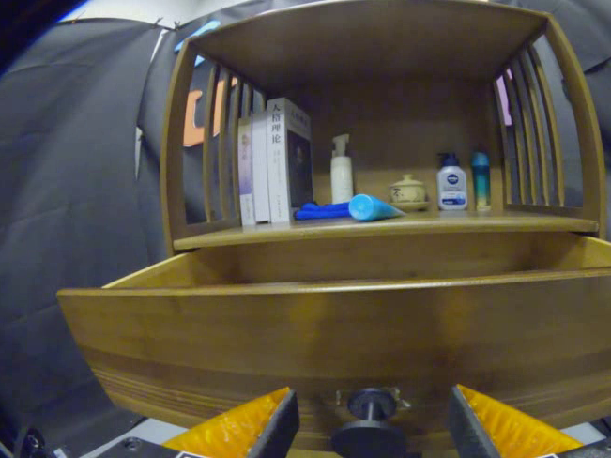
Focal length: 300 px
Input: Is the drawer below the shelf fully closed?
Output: No, the drawer is pulled open.
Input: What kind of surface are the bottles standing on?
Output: A brown wooden shelf.
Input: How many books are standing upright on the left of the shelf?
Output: There are three books standing upright.
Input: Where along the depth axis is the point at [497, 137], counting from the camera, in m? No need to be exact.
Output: 0.54 m or so.
